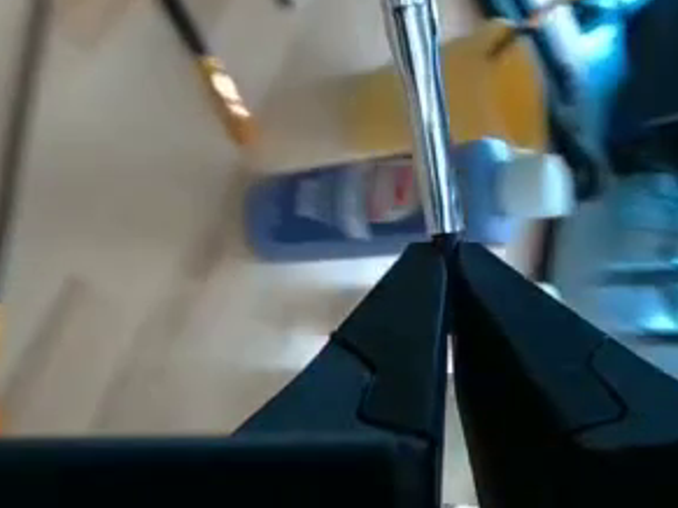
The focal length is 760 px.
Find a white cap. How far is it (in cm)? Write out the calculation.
Pixel: (537, 182)
Edge pixels: (497, 185), (571, 185)
Apparent size = 571 − 497 = 74 px
Real size ≈ 3.3 cm
Depth = focal length × real size / apparent size = 760 × 3.3 / 74 = 33.9 cm
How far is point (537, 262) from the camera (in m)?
0.708
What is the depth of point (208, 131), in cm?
38.4
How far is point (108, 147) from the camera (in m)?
0.333
